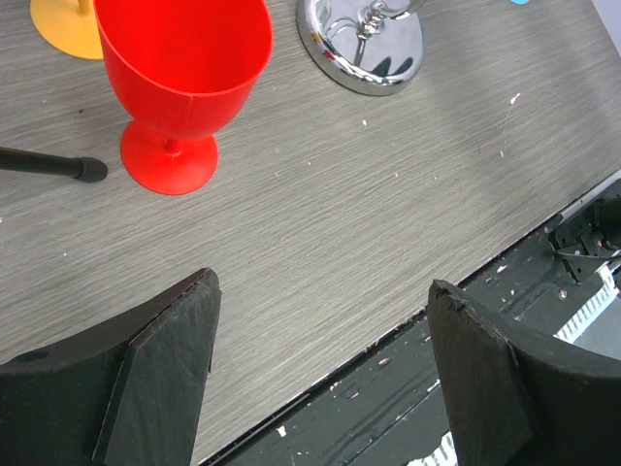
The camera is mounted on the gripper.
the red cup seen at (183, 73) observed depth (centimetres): 27.6
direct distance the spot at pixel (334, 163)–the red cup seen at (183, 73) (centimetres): 16.9
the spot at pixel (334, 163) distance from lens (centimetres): 40.3
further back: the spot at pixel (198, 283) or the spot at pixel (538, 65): spot at pixel (538, 65)
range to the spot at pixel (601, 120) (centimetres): 58.2
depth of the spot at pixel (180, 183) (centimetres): 34.2
